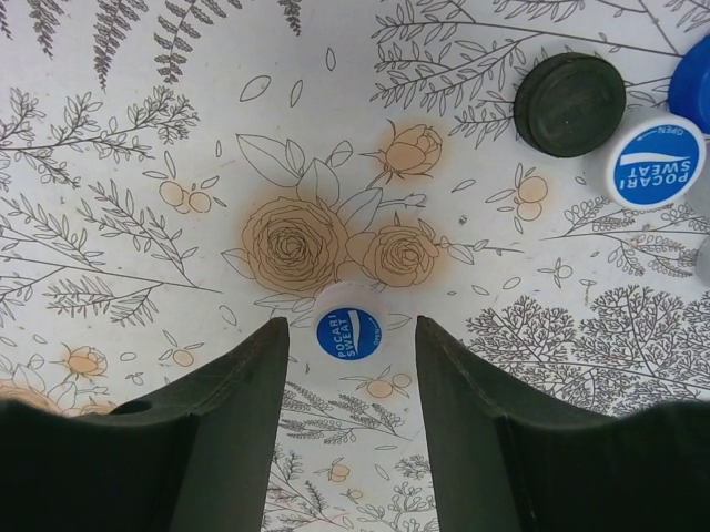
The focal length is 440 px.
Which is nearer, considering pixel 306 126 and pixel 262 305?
pixel 306 126

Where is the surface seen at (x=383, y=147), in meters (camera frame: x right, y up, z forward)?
(0.009, 0.042, 0.148)

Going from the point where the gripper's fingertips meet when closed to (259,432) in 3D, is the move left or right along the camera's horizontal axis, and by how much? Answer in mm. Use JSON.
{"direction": "left", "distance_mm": 21}

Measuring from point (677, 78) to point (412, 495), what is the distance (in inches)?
8.51

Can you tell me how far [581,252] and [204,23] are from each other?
151mm

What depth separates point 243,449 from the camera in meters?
0.089

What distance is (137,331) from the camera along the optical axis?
0.619 feet

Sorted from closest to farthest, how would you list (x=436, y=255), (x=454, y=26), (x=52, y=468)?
(x=52, y=468)
(x=454, y=26)
(x=436, y=255)

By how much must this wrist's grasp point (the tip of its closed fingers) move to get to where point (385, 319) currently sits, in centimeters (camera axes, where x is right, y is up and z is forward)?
(1.4, -0.1, 3.0)

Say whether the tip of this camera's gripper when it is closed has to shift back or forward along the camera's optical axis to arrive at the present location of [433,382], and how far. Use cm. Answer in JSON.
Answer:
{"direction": "back", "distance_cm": 3.7}

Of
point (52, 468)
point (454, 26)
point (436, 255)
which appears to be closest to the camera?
point (52, 468)

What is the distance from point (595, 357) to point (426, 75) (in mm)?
135

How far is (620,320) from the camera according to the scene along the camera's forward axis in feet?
0.575

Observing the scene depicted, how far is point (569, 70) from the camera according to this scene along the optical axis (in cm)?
12.4

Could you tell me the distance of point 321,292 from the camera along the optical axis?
0.575ft

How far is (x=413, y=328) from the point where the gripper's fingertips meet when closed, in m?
0.041

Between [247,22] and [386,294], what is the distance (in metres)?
0.105

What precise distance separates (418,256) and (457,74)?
2.52 inches

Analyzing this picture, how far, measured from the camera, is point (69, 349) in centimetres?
19.5

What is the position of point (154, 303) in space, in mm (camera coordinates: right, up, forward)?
(-84, -13, 181)

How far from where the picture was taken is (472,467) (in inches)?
2.98

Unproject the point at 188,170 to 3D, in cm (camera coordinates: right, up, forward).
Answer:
(-5.9, 3.6, 15.4)

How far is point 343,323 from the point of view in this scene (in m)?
0.158

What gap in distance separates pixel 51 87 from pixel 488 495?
0.566ft

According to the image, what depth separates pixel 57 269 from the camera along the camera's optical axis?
0.176 meters
